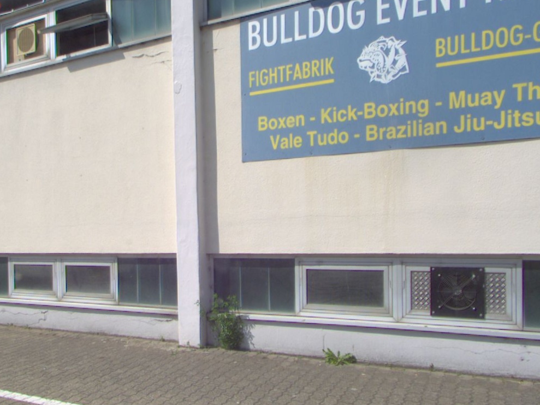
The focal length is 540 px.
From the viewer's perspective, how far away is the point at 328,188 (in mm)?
5493

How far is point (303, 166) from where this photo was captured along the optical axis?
5582 millimetres

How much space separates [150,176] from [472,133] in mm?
3384

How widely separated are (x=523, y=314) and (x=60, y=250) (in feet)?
17.3

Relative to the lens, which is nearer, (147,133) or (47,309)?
(147,133)

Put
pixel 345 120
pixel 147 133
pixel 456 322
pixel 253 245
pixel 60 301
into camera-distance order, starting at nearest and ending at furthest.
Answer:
pixel 456 322, pixel 345 120, pixel 253 245, pixel 147 133, pixel 60 301

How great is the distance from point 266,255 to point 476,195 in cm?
200

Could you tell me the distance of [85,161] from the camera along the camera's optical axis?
6638 mm

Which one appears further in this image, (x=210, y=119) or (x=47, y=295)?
(x=47, y=295)

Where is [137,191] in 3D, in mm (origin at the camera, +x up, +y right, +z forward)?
(137, -1599, 6336)

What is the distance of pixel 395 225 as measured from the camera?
524cm

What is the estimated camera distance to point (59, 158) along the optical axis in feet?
22.3

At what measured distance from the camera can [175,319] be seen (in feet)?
19.9

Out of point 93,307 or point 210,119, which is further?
point 93,307

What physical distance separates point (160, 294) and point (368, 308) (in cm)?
238

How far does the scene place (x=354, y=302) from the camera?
5.40 m

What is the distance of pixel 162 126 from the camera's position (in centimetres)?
620

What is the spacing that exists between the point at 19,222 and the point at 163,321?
8.67 feet

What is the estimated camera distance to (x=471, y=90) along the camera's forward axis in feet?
16.5

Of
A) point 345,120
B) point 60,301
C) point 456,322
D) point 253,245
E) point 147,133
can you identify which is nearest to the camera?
point 456,322

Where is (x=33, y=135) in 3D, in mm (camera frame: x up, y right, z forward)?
(892, -3215, 6992)

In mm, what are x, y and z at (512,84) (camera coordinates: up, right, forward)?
(924, 1977, 4922)

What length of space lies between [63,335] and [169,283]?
176 centimetres
